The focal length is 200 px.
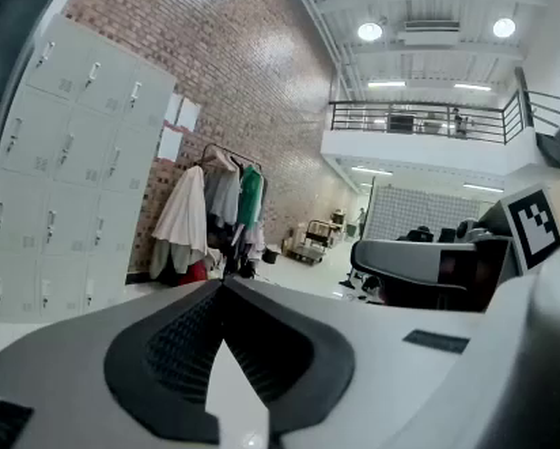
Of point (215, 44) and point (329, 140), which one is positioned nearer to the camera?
point (215, 44)

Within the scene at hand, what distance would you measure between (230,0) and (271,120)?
5.863 ft

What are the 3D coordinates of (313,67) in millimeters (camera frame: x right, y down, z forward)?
(940, -3405, 3829)

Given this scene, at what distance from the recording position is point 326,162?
583.0 centimetres

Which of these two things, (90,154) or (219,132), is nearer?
(90,154)

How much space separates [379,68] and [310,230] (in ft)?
17.720

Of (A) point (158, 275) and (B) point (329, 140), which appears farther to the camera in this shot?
(B) point (329, 140)

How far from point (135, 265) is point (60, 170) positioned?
1251mm

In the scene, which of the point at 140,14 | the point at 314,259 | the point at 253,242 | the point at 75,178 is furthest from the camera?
the point at 314,259

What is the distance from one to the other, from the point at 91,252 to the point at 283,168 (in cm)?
318.0

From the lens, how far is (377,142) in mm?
4501

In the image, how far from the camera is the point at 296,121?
3.645m

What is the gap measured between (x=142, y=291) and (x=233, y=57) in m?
2.773

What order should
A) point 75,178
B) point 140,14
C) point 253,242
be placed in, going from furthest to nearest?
point 253,242
point 140,14
point 75,178

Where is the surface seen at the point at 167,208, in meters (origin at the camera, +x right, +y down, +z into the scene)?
(-0.962, -0.107, 1.606)

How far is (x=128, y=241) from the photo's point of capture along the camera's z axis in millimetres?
1162

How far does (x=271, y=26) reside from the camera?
2.276m

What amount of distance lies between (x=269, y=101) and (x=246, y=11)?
1.342m

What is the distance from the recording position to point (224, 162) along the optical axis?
6.019 ft

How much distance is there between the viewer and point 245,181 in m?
2.184

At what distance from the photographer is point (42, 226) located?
0.651m

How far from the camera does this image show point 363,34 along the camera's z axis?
3.320 meters

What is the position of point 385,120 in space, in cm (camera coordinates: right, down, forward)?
(289.3, -253.3, 489.3)
